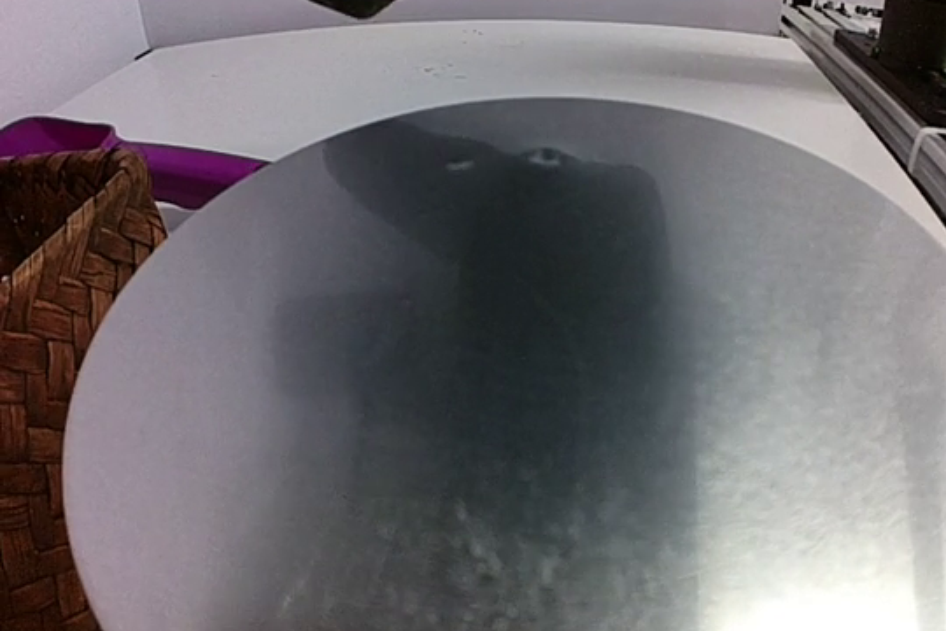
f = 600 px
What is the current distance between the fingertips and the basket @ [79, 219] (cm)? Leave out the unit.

11.9

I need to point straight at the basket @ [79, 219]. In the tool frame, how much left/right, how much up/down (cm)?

10.0 to the left, 5.4 up

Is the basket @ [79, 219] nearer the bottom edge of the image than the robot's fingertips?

no

